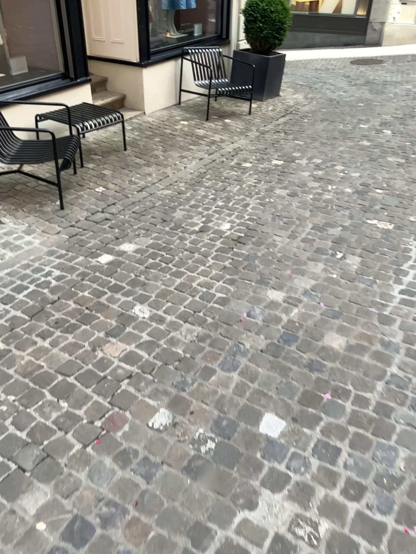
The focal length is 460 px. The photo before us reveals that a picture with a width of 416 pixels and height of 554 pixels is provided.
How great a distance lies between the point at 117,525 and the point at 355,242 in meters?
2.31

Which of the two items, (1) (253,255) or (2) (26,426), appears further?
(1) (253,255)

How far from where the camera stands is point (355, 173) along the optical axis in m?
4.30

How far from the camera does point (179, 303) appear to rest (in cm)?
253

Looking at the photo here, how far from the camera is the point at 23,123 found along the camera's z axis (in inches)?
162

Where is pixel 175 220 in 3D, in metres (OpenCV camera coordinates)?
(-0.23, -0.37, 3.43)

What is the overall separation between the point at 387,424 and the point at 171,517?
0.89 metres

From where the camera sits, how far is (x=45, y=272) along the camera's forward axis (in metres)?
2.81

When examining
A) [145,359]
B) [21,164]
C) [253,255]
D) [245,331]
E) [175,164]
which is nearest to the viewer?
[145,359]

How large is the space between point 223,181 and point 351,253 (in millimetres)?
1543

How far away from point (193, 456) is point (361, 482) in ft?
1.94

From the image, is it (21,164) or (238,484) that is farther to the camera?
(21,164)

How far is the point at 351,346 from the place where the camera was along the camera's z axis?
2195 millimetres

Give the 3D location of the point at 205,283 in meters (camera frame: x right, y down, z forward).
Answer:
(-0.01, 0.07, 2.69)

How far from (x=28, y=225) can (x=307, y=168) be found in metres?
2.57

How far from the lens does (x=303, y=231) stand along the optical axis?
326 centimetres

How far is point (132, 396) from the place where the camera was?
1950 mm

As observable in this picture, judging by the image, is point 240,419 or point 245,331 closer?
point 240,419

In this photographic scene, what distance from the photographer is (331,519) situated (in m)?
1.48

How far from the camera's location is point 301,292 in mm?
2596

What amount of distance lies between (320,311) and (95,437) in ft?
4.24

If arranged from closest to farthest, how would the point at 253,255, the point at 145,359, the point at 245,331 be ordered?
the point at 145,359, the point at 245,331, the point at 253,255

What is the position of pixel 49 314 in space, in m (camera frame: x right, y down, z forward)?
(-0.83, 0.23, 2.44)
